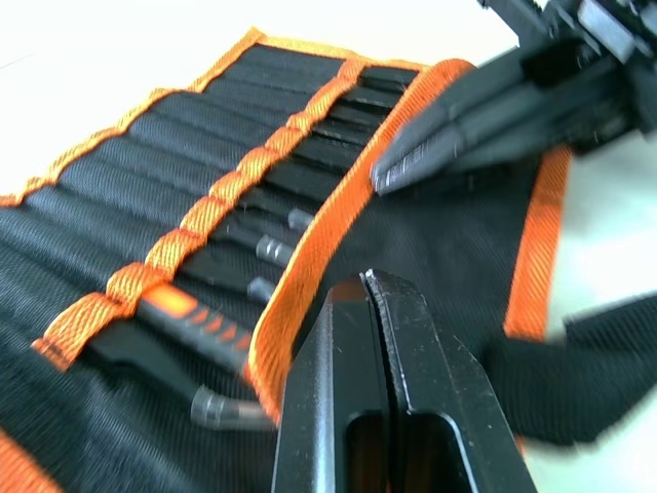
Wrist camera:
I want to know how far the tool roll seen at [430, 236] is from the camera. 13.0 cm
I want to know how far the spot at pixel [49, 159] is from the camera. 14.2 cm
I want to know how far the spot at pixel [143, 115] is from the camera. 16.4 cm
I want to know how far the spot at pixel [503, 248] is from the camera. 12.3 cm
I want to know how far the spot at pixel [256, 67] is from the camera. 19.8 cm
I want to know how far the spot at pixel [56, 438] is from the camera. 8.3 cm
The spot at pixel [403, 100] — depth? 15.6 cm
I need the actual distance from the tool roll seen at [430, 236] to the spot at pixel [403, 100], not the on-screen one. 6.0 cm
